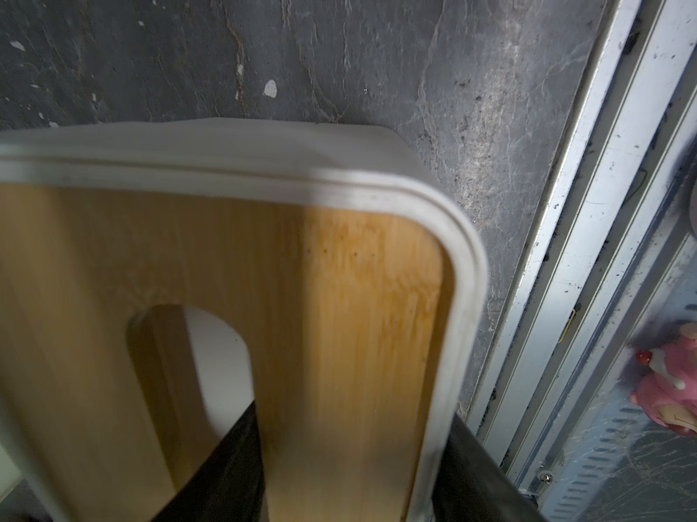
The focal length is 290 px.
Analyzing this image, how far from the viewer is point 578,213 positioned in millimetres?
163

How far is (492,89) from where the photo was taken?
0.460ft

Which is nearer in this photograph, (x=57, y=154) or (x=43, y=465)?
(x=57, y=154)

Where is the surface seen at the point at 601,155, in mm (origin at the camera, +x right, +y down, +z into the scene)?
(131, -51, 149)

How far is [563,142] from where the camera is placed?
148mm

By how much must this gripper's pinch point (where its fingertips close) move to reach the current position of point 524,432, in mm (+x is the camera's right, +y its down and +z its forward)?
(143, 83, 146)

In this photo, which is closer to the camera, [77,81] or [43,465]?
[43,465]

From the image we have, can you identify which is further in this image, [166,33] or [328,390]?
[166,33]

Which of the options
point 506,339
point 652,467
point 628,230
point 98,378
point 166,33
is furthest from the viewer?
point 652,467

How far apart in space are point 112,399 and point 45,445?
3.3 centimetres

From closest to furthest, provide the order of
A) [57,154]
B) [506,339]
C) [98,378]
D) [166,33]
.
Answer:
[57,154], [98,378], [166,33], [506,339]

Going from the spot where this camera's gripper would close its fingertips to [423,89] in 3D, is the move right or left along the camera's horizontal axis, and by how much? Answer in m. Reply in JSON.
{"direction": "right", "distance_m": 0.037}

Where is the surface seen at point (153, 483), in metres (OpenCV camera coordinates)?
(-0.062, 0.067, 0.096)

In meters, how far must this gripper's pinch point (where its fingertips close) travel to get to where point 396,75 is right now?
0.141

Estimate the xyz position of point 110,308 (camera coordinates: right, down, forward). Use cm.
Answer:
(-5.6, 1.0, 6.9)

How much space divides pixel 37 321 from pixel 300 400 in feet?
0.219

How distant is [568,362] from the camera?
209mm

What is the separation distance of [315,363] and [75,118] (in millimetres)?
202

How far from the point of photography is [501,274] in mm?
184

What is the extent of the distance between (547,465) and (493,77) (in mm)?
291

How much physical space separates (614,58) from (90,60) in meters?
0.259

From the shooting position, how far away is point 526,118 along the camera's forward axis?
0.144 metres

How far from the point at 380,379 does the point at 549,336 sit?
0.612ft

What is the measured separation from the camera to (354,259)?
2.25 inches

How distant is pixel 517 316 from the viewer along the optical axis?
0.643ft

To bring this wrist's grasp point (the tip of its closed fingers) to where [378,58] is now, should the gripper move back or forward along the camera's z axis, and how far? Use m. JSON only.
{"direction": "forward", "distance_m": 0.041}

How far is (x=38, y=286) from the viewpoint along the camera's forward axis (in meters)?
0.067
